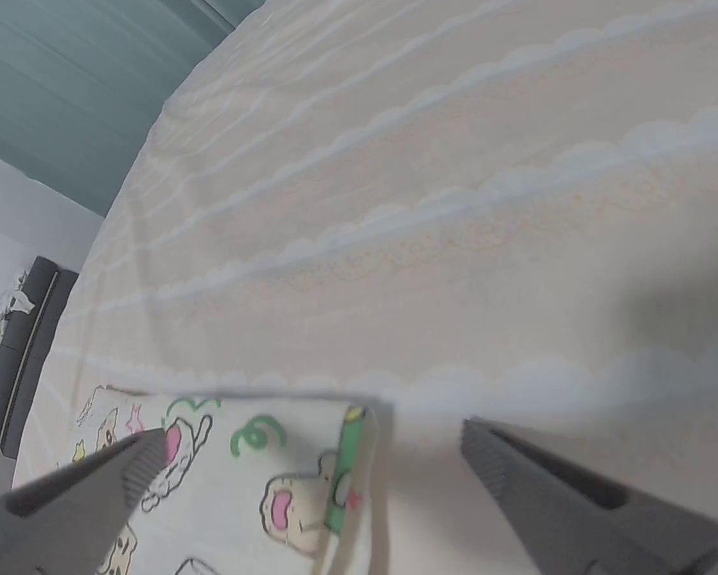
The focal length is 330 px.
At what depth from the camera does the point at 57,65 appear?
0.94 metres

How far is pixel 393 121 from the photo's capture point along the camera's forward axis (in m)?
0.18

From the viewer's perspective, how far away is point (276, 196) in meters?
0.22

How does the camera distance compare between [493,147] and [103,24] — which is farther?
[103,24]

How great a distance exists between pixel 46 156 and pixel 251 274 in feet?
7.41

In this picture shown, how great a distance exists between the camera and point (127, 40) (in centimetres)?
95.3

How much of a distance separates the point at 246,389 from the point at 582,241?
6.25 inches

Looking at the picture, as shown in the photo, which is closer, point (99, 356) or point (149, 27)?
point (99, 356)

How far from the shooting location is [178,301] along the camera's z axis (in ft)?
0.81

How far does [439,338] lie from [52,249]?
243.0cm

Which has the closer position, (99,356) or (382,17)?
(382,17)

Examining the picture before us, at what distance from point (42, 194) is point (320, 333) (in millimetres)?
2510

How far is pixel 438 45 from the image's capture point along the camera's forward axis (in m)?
0.19

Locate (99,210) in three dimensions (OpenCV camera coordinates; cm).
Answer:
(-177.6, -52.2, 182.8)

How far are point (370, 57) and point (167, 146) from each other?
0.52 metres

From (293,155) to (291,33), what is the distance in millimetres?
329

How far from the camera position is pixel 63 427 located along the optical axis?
0.32m

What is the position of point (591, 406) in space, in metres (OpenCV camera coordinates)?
(0.066, 0.033, 0.082)

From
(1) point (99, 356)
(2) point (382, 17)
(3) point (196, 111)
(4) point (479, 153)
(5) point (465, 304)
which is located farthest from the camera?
(3) point (196, 111)

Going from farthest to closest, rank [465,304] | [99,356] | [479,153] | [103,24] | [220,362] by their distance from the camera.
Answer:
1. [103,24]
2. [99,356]
3. [220,362]
4. [479,153]
5. [465,304]

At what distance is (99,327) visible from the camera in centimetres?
36.0

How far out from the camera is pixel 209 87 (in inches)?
22.76

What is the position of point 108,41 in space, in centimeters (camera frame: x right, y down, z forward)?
(-102.8, -104.7, 93.3)
